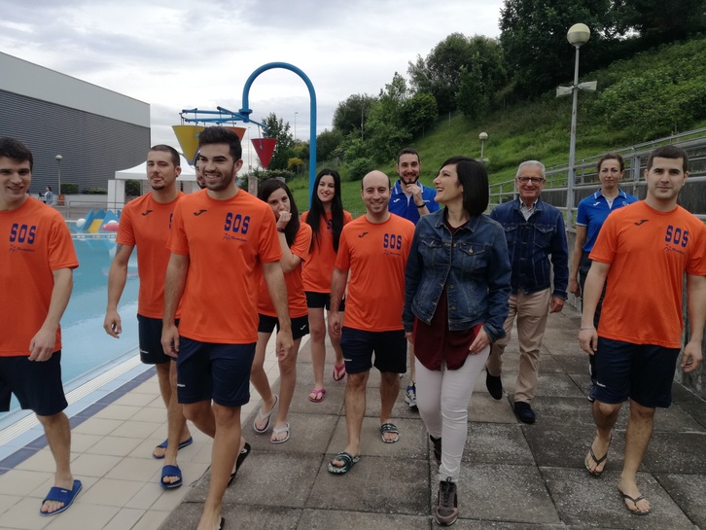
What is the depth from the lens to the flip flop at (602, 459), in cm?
305.4
